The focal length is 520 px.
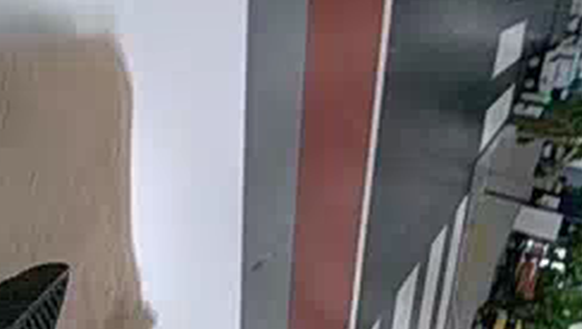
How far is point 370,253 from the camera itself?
3.587 meters

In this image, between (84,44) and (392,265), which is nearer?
(84,44)

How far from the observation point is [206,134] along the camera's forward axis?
37.6cm

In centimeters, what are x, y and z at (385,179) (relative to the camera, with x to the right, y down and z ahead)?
(62.8, 9.9, 350.8)

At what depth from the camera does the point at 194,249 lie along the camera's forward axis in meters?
0.400

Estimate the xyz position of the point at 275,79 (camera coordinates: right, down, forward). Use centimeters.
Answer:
(-6.3, -33.4, 201.3)

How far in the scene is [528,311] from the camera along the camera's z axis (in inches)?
387.56

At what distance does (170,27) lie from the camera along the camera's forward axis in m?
0.317

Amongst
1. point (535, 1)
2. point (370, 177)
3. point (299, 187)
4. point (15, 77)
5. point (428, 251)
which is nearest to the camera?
point (15, 77)

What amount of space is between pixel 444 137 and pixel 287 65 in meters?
2.999

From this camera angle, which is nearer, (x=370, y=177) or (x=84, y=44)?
(x=84, y=44)

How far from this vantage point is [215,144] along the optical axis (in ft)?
1.275

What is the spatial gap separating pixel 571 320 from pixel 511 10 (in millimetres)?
6678

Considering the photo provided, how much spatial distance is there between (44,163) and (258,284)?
2101mm

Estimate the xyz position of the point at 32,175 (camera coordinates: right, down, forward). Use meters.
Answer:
(-0.132, 0.005, 0.260)

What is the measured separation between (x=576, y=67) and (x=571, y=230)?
471.9 centimetres

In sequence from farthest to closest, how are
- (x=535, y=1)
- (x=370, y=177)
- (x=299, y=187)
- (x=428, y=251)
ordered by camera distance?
1. (x=535, y=1)
2. (x=428, y=251)
3. (x=370, y=177)
4. (x=299, y=187)

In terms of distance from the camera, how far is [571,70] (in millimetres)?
8380

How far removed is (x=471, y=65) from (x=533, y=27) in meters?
3.871

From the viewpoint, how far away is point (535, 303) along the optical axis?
1004.8 cm

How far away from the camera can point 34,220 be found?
0.880ft

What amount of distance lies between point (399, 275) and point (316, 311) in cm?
159.1
